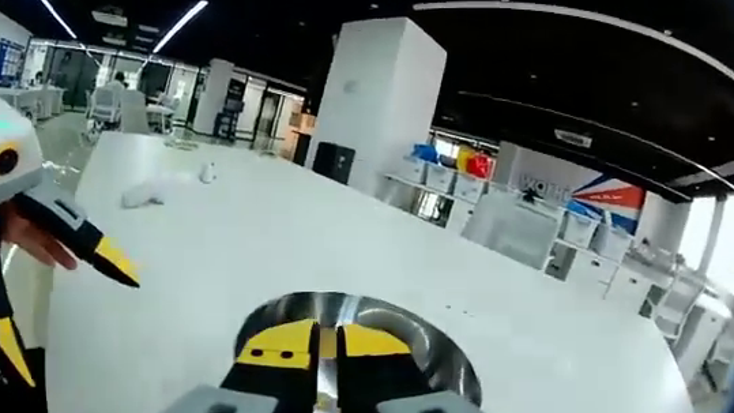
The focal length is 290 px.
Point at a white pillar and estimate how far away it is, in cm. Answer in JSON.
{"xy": [376, 111], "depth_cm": 293.6}
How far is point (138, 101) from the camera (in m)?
1.950
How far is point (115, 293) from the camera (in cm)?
26.9
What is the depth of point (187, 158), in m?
1.122
